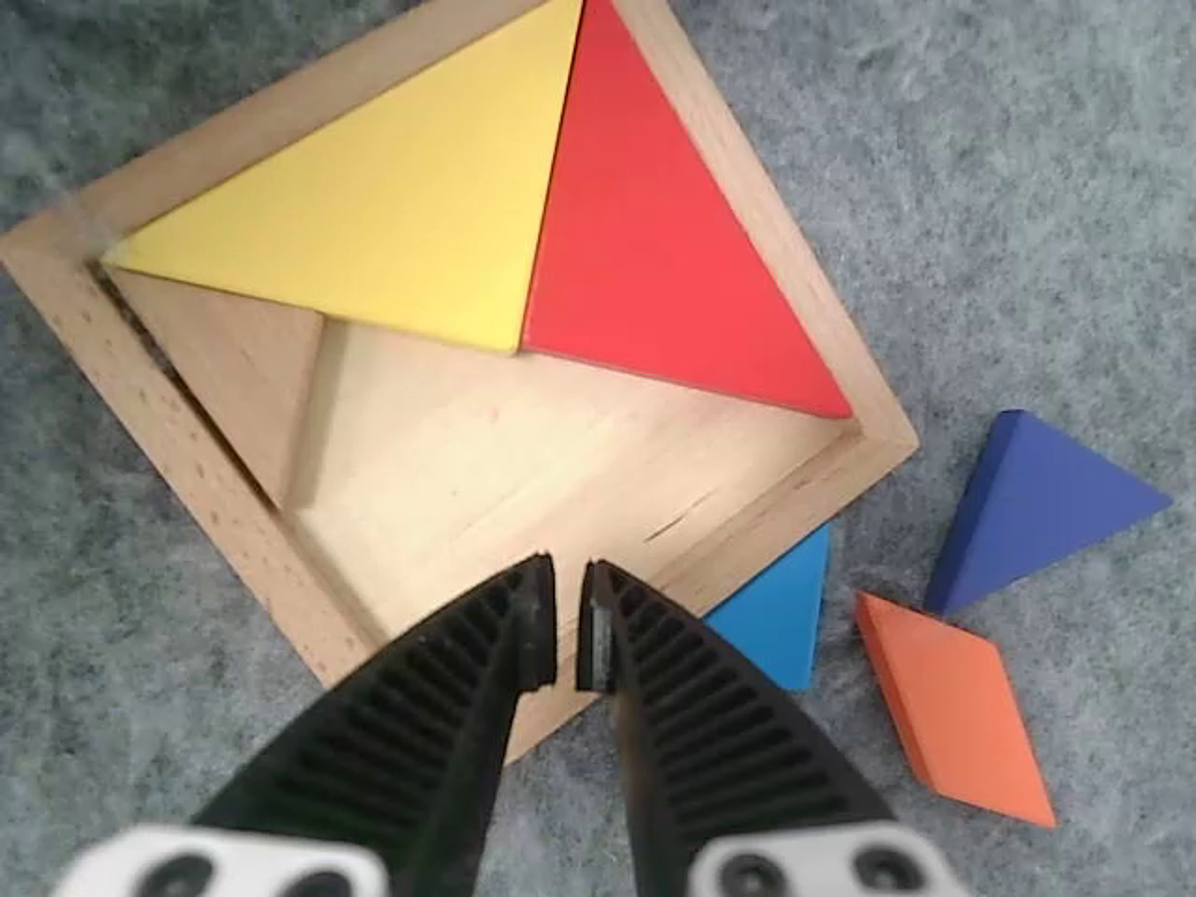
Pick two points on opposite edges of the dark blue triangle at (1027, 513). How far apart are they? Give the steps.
Physical span: about 3.1 cm
Edge pixels: (989, 433), (1051, 562)
Apparent span = sqrt((1051 - 989)^2 + (562 - 433)^2) = 143 px
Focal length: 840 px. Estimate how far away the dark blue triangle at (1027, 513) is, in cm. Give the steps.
Depth = focal length * physical span / apparent span = 840 * 3.1 / 143 = 18.2 cm
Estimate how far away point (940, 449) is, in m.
0.188
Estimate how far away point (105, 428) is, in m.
0.146
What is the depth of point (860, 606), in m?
0.178
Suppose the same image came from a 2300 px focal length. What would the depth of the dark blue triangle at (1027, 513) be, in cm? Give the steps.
Depth = focal length * physical span / apparent span = 2300 * 3.1 / 143 = 49.9 cm
